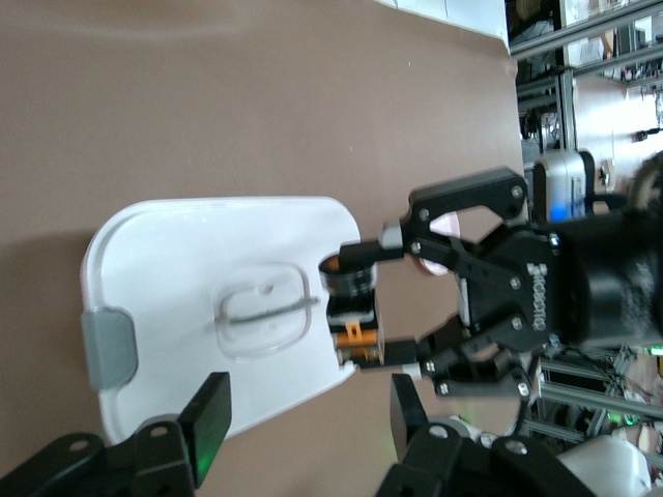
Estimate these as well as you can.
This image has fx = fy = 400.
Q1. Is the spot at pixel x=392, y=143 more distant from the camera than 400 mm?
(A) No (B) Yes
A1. B

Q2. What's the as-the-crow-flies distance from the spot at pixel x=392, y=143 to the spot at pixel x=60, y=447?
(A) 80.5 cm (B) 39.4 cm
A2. A

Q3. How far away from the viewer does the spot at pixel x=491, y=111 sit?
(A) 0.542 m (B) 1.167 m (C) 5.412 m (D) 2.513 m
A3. B

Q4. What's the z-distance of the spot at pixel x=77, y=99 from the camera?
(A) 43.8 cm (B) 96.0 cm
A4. A

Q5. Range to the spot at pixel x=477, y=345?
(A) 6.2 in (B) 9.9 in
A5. B

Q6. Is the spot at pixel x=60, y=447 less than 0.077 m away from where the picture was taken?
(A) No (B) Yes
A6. A

